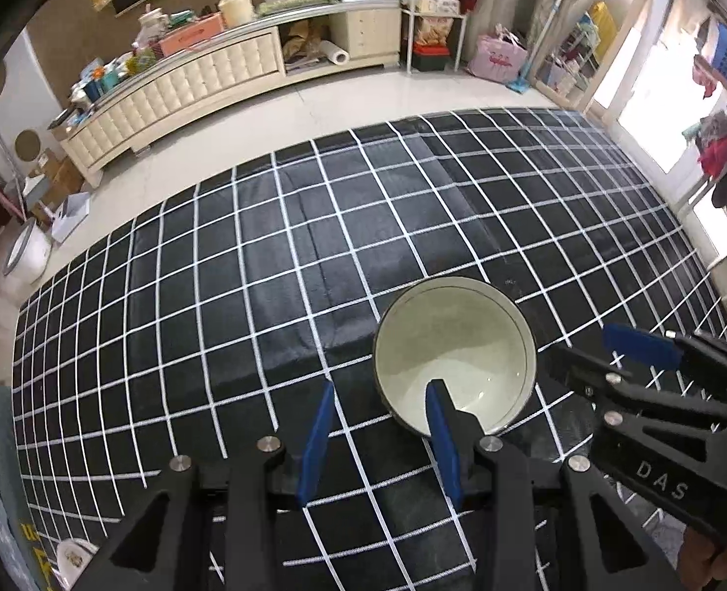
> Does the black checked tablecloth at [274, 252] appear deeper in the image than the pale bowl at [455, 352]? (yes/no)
yes
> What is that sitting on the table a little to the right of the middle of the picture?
It is an empty, pale bowl.
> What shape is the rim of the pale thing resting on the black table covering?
Its rim is round.
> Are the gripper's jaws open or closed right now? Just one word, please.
Open
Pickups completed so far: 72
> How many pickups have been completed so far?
72 pickups
